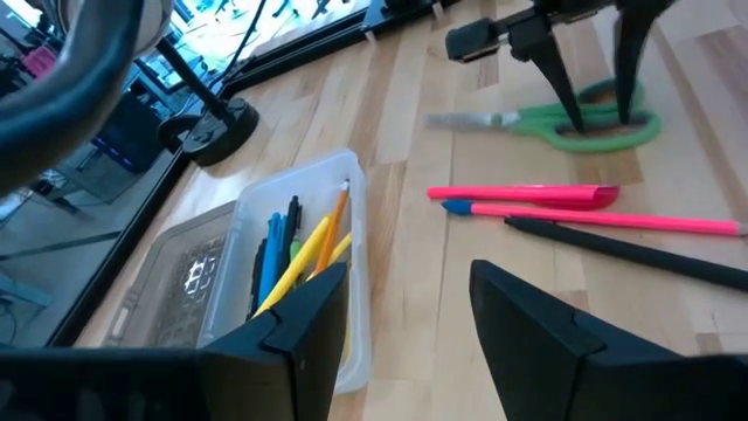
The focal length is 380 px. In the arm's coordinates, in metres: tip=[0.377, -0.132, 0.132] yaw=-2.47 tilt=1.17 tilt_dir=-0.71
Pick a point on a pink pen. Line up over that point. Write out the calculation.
Pink pen: at (520, 193)
Where the gripper would land: (502, 419)
Error right in the image ≈ 0.047 m
Error up in the image ≈ 0.139 m
Image right, in the arm's axes = (cos(yaw), sin(yaw)) = (cos(-2.47), sin(-2.47)) = (-0.783, -0.622)
Image up, in the arm's axes = (-sin(yaw), cos(yaw)) = (0.622, -0.783)
Move = error right × image right + error up × image up = 0.047 × (-0.783, -0.622) + 0.139 × (0.622, -0.783) = (0.050, -0.138) m
Goal = tip + move = (0.377, -0.132) + (0.050, -0.138) = (0.427, -0.270) m
Distance to move = √(0.050² + (-0.138)²) = 0.147 m
Lined up to begin with (within 0.02 m)? 0.147 ≥ 0.02, so no
